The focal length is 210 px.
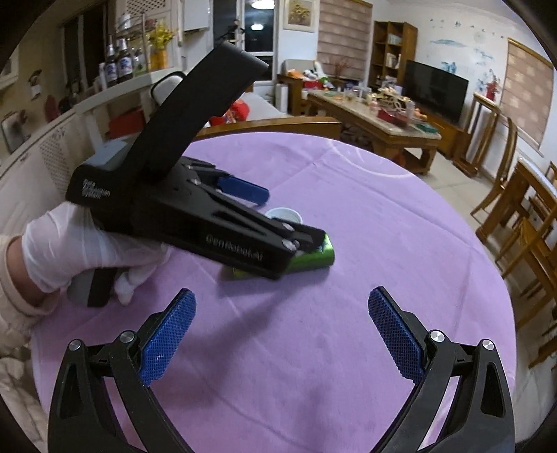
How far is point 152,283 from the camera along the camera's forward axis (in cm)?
16.7

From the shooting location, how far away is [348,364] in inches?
5.19

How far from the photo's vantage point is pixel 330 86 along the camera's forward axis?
2.671m

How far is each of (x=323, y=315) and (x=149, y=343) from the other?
13.0 cm

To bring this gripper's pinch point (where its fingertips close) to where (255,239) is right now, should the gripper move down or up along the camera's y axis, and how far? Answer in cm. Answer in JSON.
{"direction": "up", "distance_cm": 3.3}

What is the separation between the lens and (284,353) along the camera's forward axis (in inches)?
5.49

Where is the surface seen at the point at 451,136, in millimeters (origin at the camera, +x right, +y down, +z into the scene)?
(2350, -1323, 2025)

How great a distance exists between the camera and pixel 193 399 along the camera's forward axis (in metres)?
0.110

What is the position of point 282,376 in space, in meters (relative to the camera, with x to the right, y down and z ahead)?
(0.002, 0.101, 0.128)

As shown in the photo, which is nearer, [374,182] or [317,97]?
[374,182]

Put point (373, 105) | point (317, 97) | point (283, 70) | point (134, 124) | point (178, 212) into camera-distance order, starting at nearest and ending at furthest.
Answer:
point (178, 212) → point (134, 124) → point (373, 105) → point (317, 97) → point (283, 70)

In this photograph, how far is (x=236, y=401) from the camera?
0.373 ft

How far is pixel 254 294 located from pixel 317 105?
2.465 metres

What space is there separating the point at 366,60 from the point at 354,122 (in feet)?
9.712

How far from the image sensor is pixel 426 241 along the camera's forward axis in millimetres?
213

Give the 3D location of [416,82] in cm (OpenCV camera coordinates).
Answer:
(219.0, -241.7, 229.4)

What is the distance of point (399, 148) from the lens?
1.431 m

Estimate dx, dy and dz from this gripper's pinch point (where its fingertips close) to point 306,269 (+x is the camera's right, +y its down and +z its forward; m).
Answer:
(0.022, -0.006, 0.054)

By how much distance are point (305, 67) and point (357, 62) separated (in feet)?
3.824

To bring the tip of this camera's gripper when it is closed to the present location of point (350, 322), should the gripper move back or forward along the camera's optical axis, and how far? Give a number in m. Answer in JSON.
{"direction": "forward", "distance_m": 0.026}

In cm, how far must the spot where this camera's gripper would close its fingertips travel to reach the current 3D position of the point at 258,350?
5.3

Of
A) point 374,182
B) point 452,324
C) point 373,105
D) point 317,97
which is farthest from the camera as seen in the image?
point 317,97

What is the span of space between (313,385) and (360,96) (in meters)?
2.629

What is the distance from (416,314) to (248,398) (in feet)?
0.509

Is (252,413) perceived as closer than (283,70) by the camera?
Yes

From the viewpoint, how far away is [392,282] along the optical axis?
0.590ft

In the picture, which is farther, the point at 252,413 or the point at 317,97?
the point at 317,97
